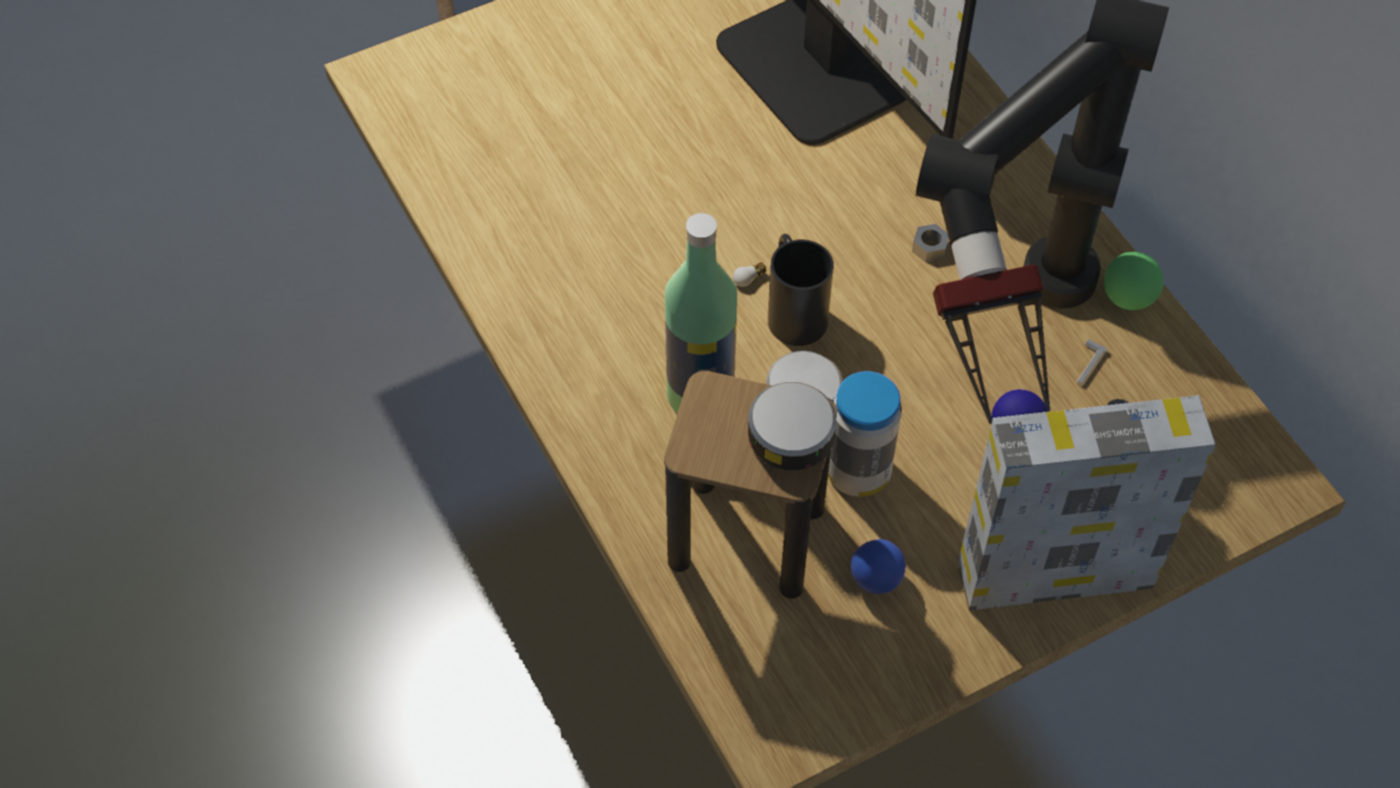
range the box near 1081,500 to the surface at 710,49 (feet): 3
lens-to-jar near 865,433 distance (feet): 6
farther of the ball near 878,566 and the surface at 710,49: surface at 710,49
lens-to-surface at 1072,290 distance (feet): 7
